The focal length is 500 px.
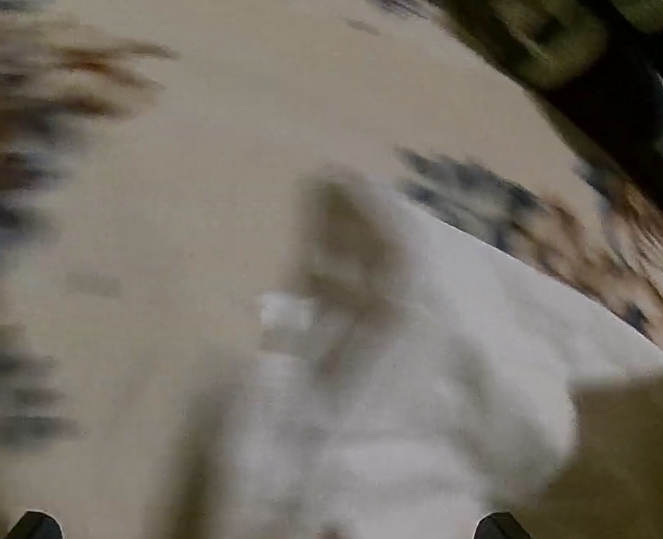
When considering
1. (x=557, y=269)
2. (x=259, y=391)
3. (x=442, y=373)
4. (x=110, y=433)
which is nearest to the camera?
(x=110, y=433)

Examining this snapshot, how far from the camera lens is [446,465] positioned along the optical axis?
17.7 cm

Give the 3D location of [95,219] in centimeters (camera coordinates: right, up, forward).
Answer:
(-8.2, 2.0, 16.3)

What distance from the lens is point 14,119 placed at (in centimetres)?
16.4

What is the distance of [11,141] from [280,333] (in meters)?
0.129

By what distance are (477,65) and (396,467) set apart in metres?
0.265

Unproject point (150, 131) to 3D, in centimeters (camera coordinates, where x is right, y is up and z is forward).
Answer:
(-7.0, 5.8, 18.6)

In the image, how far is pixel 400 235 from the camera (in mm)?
214

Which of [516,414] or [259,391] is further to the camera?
[516,414]

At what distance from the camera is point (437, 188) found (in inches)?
9.37

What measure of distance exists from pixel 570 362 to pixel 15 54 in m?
0.301

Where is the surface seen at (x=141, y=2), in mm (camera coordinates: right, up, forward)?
(-90, 143, 217)

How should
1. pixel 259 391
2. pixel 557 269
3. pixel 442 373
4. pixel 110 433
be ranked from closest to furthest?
pixel 110 433 < pixel 259 391 < pixel 442 373 < pixel 557 269

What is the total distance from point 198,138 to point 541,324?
178 mm

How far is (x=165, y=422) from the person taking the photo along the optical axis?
0.146 metres

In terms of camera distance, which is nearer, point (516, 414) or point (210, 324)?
point (210, 324)

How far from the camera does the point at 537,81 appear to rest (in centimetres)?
33.0

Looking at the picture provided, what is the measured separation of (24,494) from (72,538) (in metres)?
0.021

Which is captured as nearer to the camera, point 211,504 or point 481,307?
point 211,504

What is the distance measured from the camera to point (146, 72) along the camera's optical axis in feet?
0.650

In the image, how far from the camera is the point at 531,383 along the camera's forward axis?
0.696ft

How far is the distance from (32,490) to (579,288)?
0.276m

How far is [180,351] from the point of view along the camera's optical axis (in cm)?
15.7
